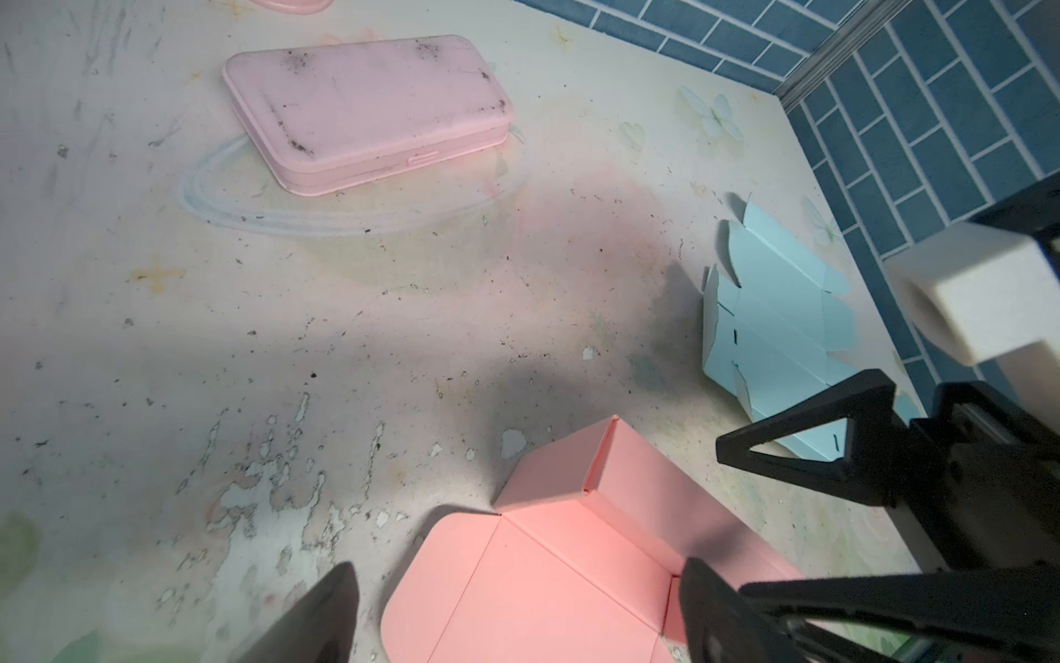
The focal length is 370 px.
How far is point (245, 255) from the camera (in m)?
0.236
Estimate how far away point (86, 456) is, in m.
0.180
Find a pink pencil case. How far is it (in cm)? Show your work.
Pixel: (351, 114)
Opposite edges: (244, 127), (510, 102)
Apparent size = sqrt((510 - 244)**2 + (127 - 102)**2) = 267 px
True size ~ 20.3 cm
Distance = focal length * true size / apparent size = 370 * 20.3 / 267 = 28.1 cm
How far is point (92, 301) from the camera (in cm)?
19.9
